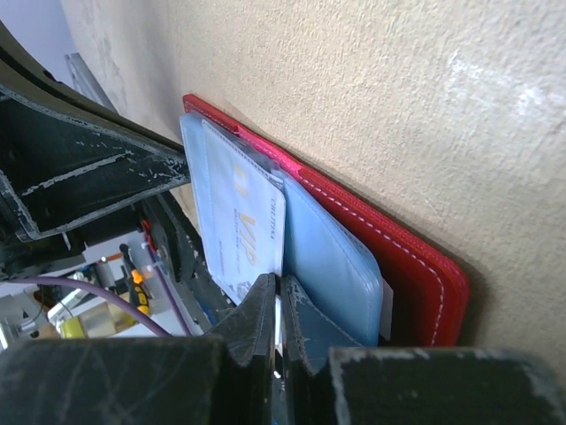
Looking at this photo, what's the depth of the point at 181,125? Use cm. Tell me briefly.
The camera is 17.4 cm from the point at 181,125.

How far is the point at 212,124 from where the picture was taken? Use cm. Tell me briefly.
Approximately 15.5 cm.

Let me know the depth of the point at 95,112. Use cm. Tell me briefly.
18.2 cm.

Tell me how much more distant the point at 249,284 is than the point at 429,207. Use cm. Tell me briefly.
Around 8.8 cm deeper.

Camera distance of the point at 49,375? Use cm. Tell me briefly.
3.1 cm, roughly.

